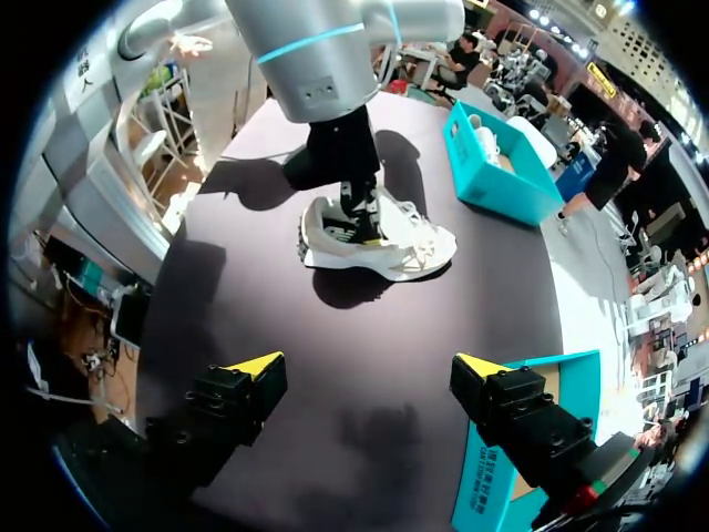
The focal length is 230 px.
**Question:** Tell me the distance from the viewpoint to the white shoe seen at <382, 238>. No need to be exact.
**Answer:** 0.35 m

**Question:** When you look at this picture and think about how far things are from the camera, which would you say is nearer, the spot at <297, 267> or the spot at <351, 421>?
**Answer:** the spot at <351, 421>

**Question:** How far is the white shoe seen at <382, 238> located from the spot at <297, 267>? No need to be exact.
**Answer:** 0.16 m

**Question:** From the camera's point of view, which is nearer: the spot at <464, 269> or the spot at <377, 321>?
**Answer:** the spot at <377, 321>

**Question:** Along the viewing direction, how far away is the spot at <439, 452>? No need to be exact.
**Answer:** 0.31 m

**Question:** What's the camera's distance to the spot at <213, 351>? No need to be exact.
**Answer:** 0.31 m

